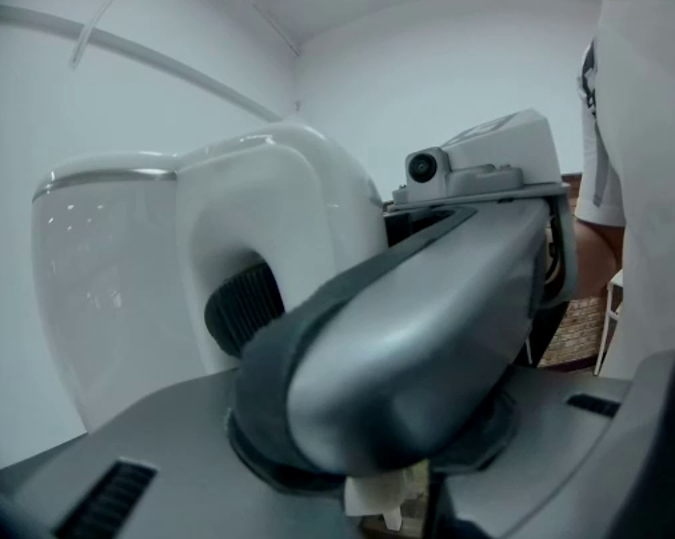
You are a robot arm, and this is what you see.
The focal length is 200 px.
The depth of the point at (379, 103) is 1.02 metres.
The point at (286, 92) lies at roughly 1.20 metres from the camera.
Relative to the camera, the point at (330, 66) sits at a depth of 1.10 metres.
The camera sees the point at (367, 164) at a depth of 1.15 metres.
